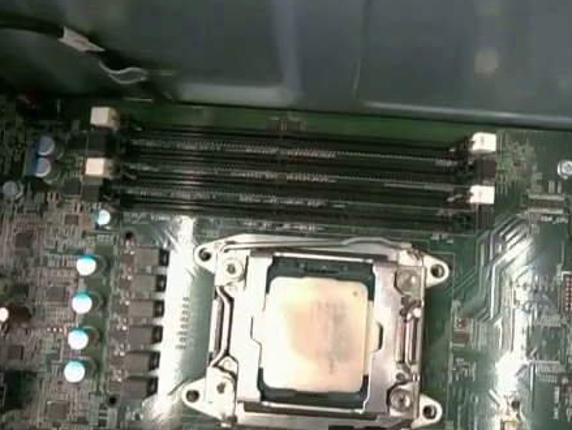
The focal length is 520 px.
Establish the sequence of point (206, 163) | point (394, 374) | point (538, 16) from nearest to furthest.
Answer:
point (538, 16)
point (394, 374)
point (206, 163)

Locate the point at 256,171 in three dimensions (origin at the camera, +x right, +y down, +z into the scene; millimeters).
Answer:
(-12, -17, 214)

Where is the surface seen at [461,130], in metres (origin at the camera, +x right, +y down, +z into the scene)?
(0.072, -0.034, 0.210)

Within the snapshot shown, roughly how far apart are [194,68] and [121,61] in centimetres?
2.7

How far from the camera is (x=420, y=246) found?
8.14 inches

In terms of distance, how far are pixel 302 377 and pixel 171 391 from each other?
5.3 centimetres

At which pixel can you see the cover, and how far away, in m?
(401, 325), 0.196 m

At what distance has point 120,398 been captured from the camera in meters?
0.205

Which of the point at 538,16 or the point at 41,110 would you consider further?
the point at 41,110

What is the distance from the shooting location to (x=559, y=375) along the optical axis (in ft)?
0.638

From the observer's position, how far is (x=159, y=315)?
0.682 ft

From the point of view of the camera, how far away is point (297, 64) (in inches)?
7.24

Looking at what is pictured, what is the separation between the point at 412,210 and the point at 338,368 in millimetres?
69

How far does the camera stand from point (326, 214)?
209 millimetres

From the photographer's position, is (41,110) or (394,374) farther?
(41,110)

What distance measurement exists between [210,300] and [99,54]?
0.326 ft

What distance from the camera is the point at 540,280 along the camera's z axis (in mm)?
201

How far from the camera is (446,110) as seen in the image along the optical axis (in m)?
0.208
